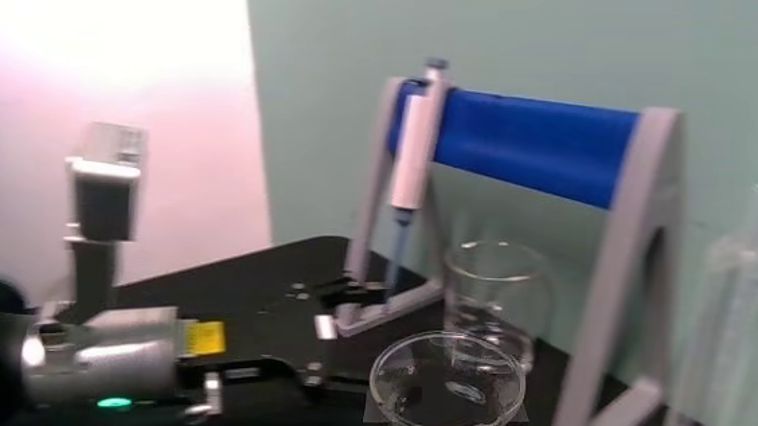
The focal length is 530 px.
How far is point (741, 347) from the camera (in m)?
0.417
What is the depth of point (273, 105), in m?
0.963
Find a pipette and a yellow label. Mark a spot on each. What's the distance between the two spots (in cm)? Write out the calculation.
Pipette: pixel (419, 128), depth ≈ 47.3 cm
Yellow label: pixel (204, 336), depth ≈ 33.0 cm
Difference in the image plane ≈ 20.9 cm
Depth difference = 47.3 − 33.0 = 14.3 cm
Distance = √(difference in the image plane² + depth difference²) = √(20.9² + 14.3²) = 25.3 cm
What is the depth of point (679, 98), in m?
0.413
